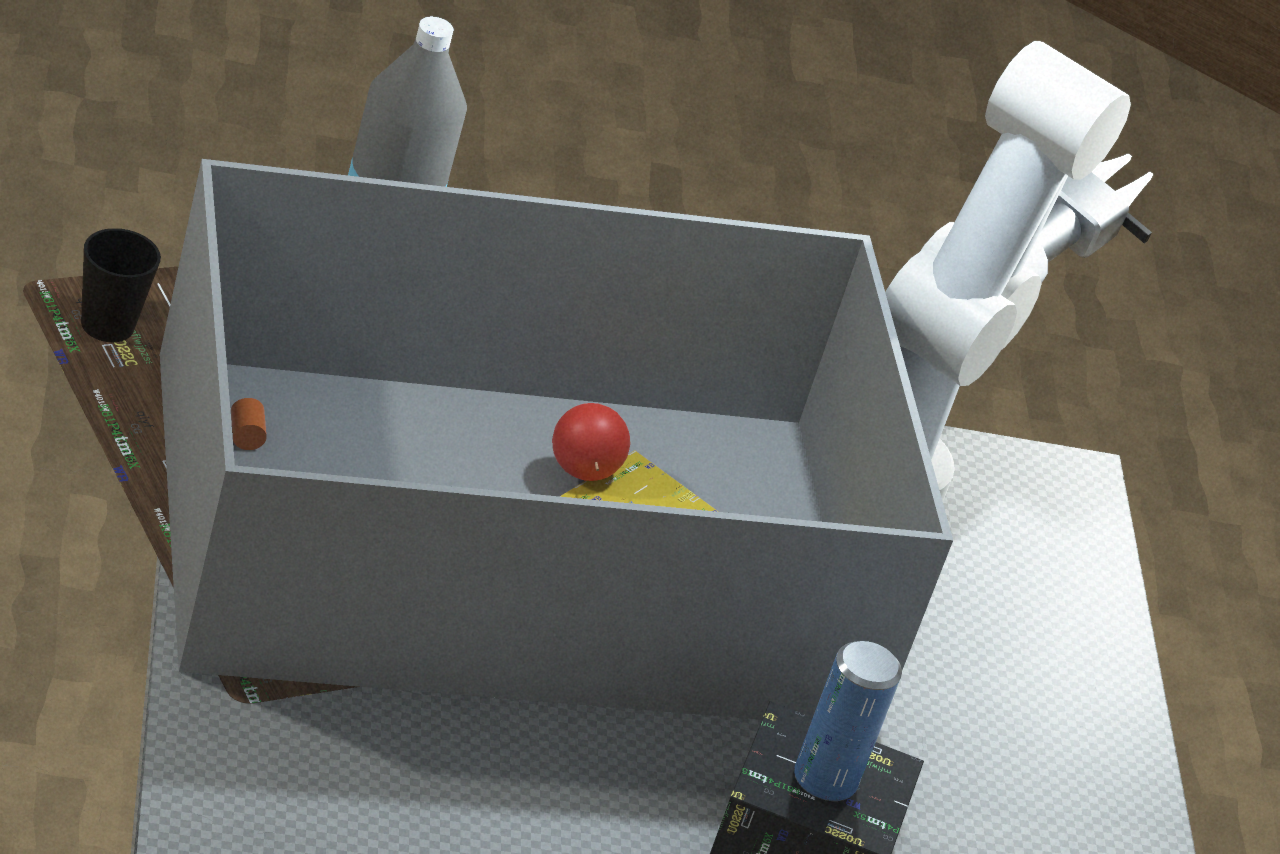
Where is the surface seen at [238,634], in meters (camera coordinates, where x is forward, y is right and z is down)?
(3.225, -0.324, 0.167)

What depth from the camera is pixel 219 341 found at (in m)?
3.226

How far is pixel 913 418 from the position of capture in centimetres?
336.9

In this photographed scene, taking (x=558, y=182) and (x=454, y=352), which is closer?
(x=454, y=352)

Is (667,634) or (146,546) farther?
(146,546)

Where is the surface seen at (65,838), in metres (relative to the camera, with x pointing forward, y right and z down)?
(4.354, -0.626, 0.448)

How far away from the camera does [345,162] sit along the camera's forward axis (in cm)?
541.3

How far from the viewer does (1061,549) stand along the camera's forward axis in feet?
11.945

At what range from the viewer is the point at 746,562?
3.245 meters

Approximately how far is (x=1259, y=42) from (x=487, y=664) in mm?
3054

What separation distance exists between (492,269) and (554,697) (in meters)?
0.417

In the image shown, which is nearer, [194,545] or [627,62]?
[194,545]

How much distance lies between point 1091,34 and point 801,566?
9.870 ft

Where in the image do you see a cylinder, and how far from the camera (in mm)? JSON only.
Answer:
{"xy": [248, 424], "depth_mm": 3449}

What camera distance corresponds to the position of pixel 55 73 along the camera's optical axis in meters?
5.407

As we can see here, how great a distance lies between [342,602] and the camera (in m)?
3.217

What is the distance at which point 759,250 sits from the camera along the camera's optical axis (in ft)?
11.618

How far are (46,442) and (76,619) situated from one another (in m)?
0.307
